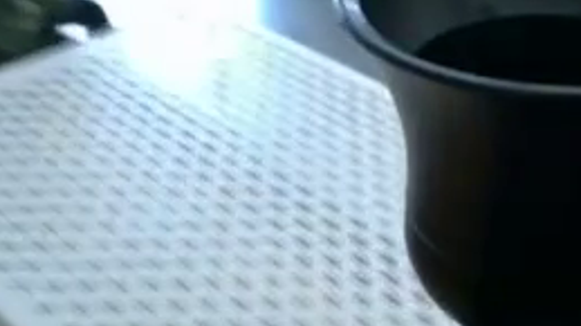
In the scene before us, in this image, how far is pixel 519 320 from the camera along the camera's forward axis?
7.7 cm

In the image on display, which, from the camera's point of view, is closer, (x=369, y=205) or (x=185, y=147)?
(x=369, y=205)

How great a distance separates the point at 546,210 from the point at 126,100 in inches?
13.39

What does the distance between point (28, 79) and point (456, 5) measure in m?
0.350

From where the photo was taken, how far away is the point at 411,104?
0.240ft

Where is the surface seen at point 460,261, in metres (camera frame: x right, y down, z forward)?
(0.019, 0.011, 0.078)

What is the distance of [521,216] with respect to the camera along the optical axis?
0.071m

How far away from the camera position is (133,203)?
0.325 metres

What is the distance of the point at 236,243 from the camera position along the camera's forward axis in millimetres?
301

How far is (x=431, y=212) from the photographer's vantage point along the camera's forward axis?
79 mm

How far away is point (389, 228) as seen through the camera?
0.304 meters

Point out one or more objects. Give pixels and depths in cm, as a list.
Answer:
- black candle holder (555, 138): 6.5 cm

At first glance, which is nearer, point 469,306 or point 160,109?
point 469,306

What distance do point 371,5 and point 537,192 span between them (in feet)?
0.100

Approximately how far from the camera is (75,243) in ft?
1.002

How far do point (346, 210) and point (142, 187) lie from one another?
88 mm

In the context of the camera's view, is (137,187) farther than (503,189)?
Yes

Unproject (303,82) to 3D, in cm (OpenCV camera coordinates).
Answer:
(0.9, -4.2, 40.1)
